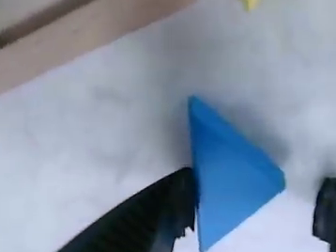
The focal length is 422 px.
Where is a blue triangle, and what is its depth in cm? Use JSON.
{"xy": [229, 169], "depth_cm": 11.1}
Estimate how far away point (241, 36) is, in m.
0.101
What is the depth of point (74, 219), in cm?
13.3
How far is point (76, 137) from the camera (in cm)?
11.9
